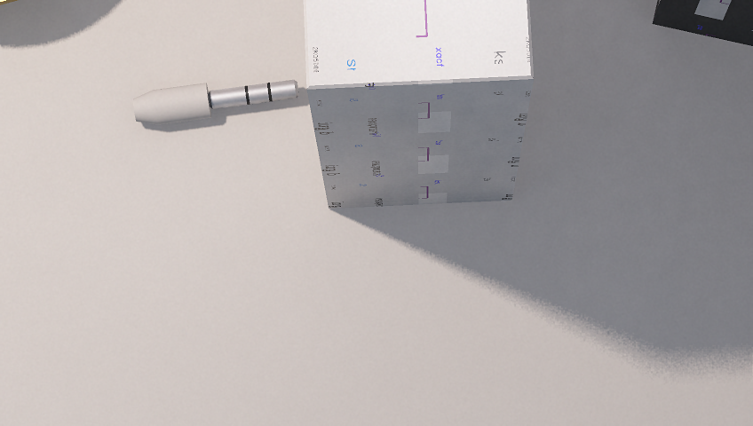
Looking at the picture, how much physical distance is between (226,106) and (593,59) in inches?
4.88

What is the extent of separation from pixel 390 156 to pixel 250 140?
0.306 feet

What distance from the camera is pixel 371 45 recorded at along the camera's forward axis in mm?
684

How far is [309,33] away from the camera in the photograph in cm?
68.5

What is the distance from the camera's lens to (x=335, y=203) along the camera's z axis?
0.84 metres

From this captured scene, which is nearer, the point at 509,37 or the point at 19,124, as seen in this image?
the point at 509,37

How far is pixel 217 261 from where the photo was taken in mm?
843

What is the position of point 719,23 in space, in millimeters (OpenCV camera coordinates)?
(113, -62, 837)

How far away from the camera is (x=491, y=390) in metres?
0.83

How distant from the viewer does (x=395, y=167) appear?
2.577ft

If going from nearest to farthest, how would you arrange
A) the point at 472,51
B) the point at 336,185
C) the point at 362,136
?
the point at 472,51 < the point at 362,136 < the point at 336,185

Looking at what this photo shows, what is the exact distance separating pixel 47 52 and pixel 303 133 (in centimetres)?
9.1

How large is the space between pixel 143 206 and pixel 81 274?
0.03 metres

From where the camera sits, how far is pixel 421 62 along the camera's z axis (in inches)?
26.89

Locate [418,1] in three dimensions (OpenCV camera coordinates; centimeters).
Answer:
(1.1, -5.7, 68.6)

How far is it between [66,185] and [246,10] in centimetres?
8.5

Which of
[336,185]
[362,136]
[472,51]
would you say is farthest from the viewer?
[336,185]

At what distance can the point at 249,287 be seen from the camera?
33.13 inches

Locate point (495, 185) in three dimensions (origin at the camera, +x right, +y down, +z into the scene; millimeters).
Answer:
(38, -9, 820)

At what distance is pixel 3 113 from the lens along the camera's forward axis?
2.802 ft

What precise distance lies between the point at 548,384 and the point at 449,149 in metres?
0.11

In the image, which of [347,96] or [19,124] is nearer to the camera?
[347,96]

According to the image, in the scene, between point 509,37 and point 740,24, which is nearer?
point 509,37
